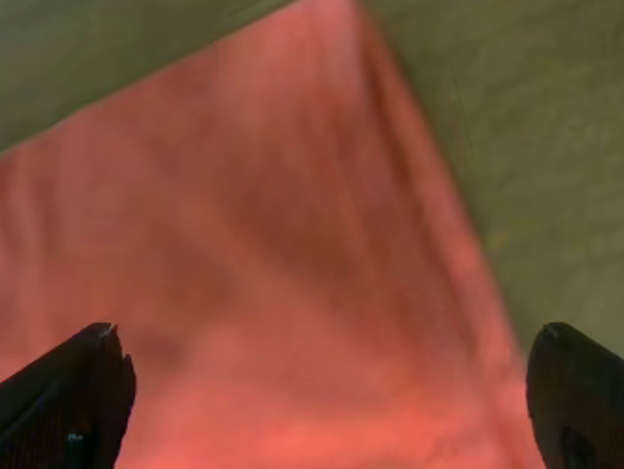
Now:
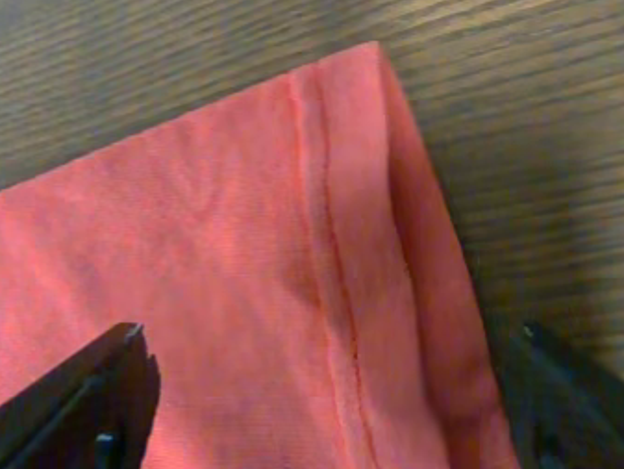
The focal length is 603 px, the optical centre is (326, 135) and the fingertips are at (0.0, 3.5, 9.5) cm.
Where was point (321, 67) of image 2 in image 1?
[309, 2]
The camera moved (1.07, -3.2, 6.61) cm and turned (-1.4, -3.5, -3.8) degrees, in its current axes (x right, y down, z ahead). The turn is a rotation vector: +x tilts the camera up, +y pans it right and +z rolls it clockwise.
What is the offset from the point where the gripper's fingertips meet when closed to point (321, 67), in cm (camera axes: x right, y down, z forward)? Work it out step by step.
Match in image 1: (309, 2)
Lens distortion: small
With the camera's turn undone = (309, 2) rotated by (1.4, 3.5, 3.8) degrees = (355, -13)
Disparity in y = -13 - 67 = -80 px
Pixels from centre = -13 - 135 = -148 px
Depth = (focal length * move down - pixels from centre * move ahead) / disparity = (603 * (-3.2) - (-148) * 6.61) / (-80) = (-1929.6 - (-978.28)) / (-80) = -951.32 / (-80) = 11.9 cm
Right of the camera = (x - centre x) * depth / focal length = (321 - 326) * 11.9 / 603 = -0.1 cm
Down from the camera = (y - centre y) * depth / focal length = (67 - 135) * 11.9 / 603 = -1.3 cm
Offset = (right, down, depth) - fingertips = (-0.1, -1.3, 11.9) - (0.0, 3.5, 9.5) = (-0.1, -4.8, 2.4) cm
Is that point where the fingertips would close? no
